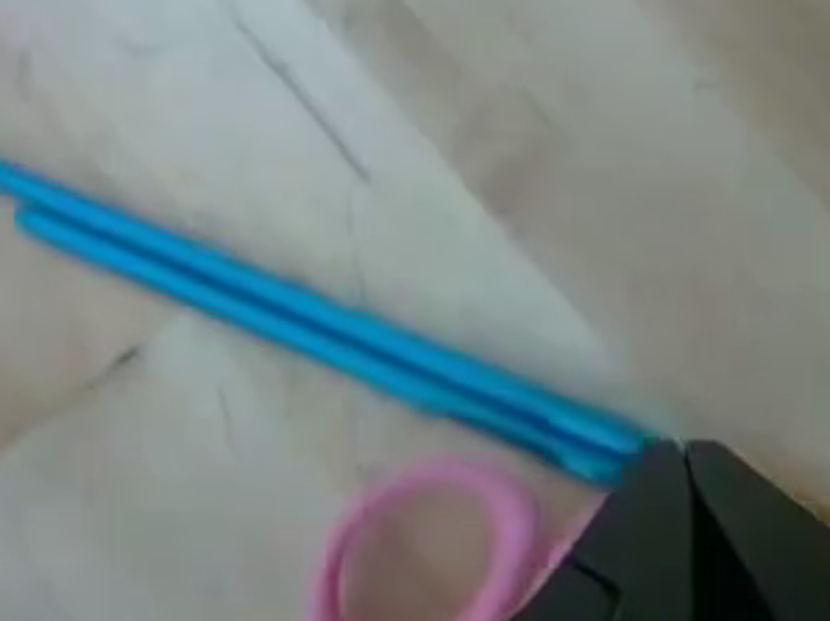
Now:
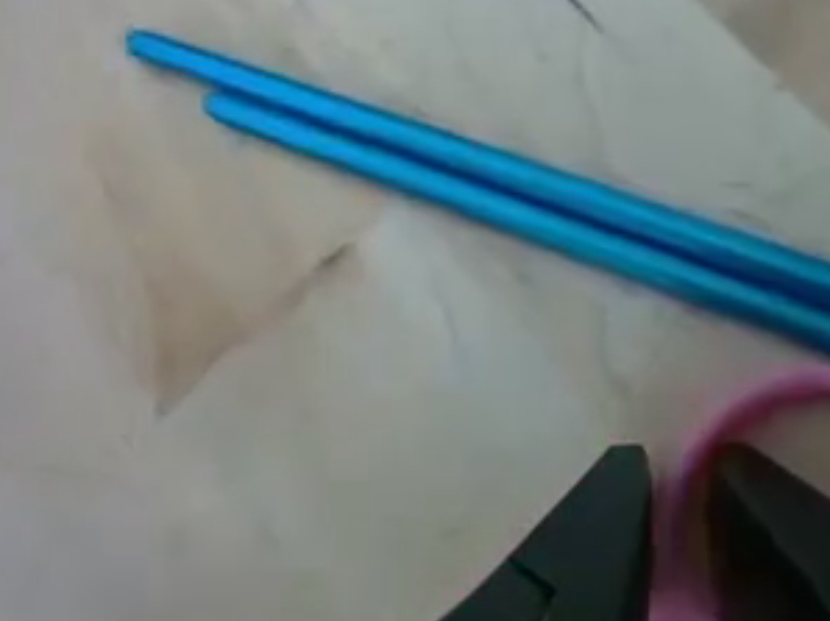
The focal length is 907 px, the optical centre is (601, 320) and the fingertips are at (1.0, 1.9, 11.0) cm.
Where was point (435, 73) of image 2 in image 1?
[228, 206]
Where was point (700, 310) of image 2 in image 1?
[434, 415]
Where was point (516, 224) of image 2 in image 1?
[286, 340]
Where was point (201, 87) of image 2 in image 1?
[14, 203]
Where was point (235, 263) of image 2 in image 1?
[34, 358]
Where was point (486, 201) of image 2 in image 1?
[262, 319]
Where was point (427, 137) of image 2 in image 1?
[215, 263]
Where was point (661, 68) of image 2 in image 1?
[416, 218]
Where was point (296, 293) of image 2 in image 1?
[91, 386]
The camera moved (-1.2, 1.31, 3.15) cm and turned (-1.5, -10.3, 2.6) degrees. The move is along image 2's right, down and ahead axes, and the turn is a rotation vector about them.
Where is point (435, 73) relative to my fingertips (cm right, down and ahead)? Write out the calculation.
Match in image 1: (228, 206)
Lens distortion: small
Corrected for the turn = (228, 206) rotated by (1.5, 10.3, -2.6) degrees = (401, 201)
Disparity in y = 201 - 73 = 128 px
Pixels from centre = 201 - 320 = -119 px
Depth = (focal length · move down - pixels from centre · move ahead) / disparity = (907 · 1.31 - (-119) · 3.15) / 128 = (1188.17 - (-374.85)) / 128 = 1563.02 / 128 = 12.2 cm
Right of the camera = (x - centre x) · depth / focal length = (435 - 601) · 12.2 / 907 = -2.2 cm
Down from the camera = (y - centre y) · depth / focal length = (73 - 320) · 12.2 / 907 = -3.3 cm
Offset = (right, down, depth) - fingertips = (-2.2, -3.3, 12.2) - (1.0, 1.9, 11.0) = (-3.2, -5.2, 1.2) cm
Is that point where the fingertips would close? no
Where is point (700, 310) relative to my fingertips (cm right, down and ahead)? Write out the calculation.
Match in image 1: (434, 415)
Lens distortion: small
Corrected for the turn = (434, 415) rotated by (1.5, 10.3, -2.6) degrees = (603, 393)
Disparity in x = 603 - 700 = -97 px
Pixels from centre = 603 - 601 = 2 px
Depth = (focal length · move right - pixels from centre · move ahead) / disparity = (907 · (-1.2) - 2 · 3.15) / (-97) = (-1088.4 - 6.3) / (-97) = -1094.7 / (-97) = 11.3 cm
Right of the camera = (x - centre x) · depth / focal length = (700 - 601) · 11.3 / 907 = 1.2 cm
Down from the camera = (y - centre y) · depth / focal length = (310 - 320) · 11.3 / 907 = -0.1 cm
Offset = (right, down, depth) - fingertips = (1.2, -0.1, 11.3) - (1.0, 1.9, 11.0) = (0.2, -2.0, 0.3) cm
Is that point where the fingertips would close? maybe
